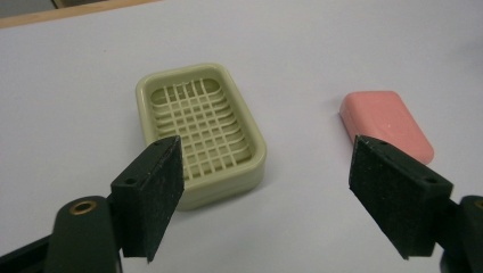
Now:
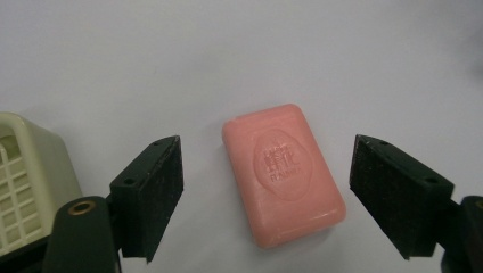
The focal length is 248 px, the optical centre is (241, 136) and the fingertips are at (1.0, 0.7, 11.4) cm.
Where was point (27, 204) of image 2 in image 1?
[234, 133]
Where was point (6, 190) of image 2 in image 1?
[209, 114]
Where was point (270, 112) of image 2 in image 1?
[379, 92]
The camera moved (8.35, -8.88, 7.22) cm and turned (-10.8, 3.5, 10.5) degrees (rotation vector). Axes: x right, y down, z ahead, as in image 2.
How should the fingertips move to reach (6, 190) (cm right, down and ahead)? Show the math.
Same point in image 1: (209, 114)
Lens distortion: small
With the camera's turn undone = (209, 114) rotated by (10.8, -3.5, -10.5) degrees = (184, 73)
Shift in x = 184 - 6 = 178 px
Pixels from centre = 184 - 241 = -57 px
Depth = (focal length * move right - pixels from centre * move ahead) / shift = (248 * 8.35 - (-57) * 7.22) / 178 = (2070.8 - (-411.54)) / 178 = 2482.34 / 178 = 13.9 cm
Right of the camera = (x - centre x) * depth / focal length = (6 - 241) * 13.9 / 248 = -13.2 cm
Down from the camera = (y - centre y) * depth / focal length = (190 - 136) * 13.9 / 248 = 3.0 cm
Offset = (right, down, depth) - fingertips = (-13.2, 3.0, 13.9) - (1.0, 0.7, 11.4) = (-14.2, 2.3, 2.5) cm
Would the fingertips close on that exact spot? no
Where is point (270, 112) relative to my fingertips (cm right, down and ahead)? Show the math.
Same point in image 1: (379, 92)
Lens distortion: small
With the camera's turn undone = (379, 92) rotated by (10.8, -3.5, -10.5) degrees = (353, 19)
Shift in y = 19 - 112 = -93 px
Pixels from centre = 19 - 136 = -117 px
Depth = (focal length * move down - pixels from centre * move ahead) / shift = (248 * (-8.88) - (-117) * 7.22) / (-93) = (-2202.24 - (-844.74)) / (-93) = -1357.5 / (-93) = 14.6 cm
Right of the camera = (x - centre x) * depth / focal length = (270 - 241) * 14.6 / 248 = 1.7 cm
Down from the camera = (y - centre y) * depth / focal length = (112 - 136) * 14.6 / 248 = -1.4 cm
Offset = (right, down, depth) - fingertips = (1.7, -1.4, 14.6) - (1.0, 0.7, 11.4) = (0.7, -2.1, 3.2) cm
Would the fingertips close on that exact spot? no
